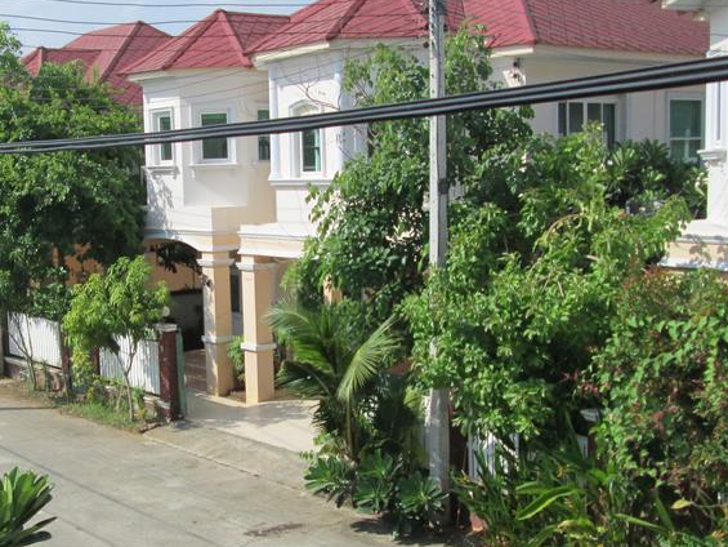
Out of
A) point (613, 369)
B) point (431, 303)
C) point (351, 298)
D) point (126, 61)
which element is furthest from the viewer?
point (126, 61)

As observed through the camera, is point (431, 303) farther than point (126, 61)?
No

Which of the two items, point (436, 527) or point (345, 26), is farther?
point (345, 26)

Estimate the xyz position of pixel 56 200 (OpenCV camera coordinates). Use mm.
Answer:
(-5341, -1271, 18004)

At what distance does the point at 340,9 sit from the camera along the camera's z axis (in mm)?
16789

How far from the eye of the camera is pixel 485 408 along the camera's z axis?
9610 millimetres

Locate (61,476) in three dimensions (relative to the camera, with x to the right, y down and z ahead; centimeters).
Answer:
(-413, 278, 1414)

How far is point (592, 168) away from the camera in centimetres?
1049

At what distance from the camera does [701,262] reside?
403 inches

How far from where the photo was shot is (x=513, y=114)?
11.8 meters

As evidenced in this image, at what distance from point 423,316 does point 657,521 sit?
2.65m

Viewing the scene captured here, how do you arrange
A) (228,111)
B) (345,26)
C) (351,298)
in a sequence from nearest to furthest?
(351,298) → (345,26) → (228,111)

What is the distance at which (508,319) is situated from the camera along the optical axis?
9289 mm

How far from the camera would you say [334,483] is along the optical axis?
39.6ft

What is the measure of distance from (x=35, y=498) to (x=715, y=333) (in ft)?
16.2

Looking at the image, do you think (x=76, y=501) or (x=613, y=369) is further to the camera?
(x=76, y=501)

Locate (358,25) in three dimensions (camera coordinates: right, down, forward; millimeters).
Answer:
(-89, -3730, 16077)

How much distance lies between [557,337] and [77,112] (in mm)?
12048

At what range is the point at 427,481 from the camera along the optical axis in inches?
445

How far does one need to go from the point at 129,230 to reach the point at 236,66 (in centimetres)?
358

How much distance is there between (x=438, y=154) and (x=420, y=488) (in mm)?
3490

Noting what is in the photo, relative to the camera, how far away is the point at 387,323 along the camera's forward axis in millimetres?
11506

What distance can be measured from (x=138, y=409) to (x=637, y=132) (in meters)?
9.21
